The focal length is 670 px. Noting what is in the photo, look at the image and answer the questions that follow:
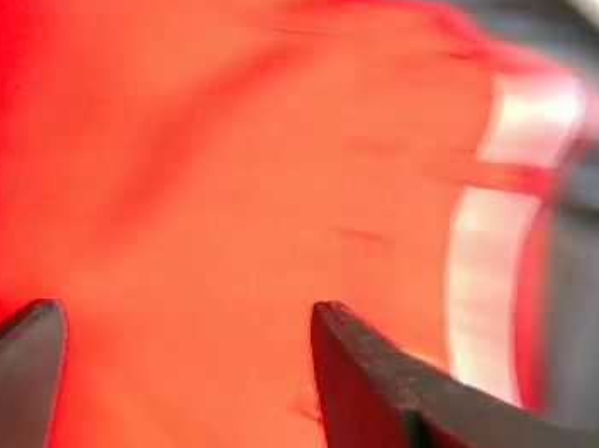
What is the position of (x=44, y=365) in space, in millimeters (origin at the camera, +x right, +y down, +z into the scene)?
(-51, 28, 127)

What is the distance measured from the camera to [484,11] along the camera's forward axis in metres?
0.344

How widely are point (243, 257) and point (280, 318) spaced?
0.029 metres

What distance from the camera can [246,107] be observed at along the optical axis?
257mm

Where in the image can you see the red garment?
(223, 162)

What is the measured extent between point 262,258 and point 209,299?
1.11 inches

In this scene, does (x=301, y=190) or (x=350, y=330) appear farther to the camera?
(x=301, y=190)

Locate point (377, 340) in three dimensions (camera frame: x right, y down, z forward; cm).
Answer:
(1.3, 2.0, 11.8)

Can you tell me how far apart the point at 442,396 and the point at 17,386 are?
0.228 ft

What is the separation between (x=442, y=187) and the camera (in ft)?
1.051

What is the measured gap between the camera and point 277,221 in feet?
0.879

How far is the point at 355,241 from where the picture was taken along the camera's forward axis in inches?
11.37

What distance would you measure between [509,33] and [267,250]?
0.183 metres

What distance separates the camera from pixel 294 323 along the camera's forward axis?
0.878 feet

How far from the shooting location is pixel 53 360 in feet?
0.435

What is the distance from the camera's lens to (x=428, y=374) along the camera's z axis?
101mm
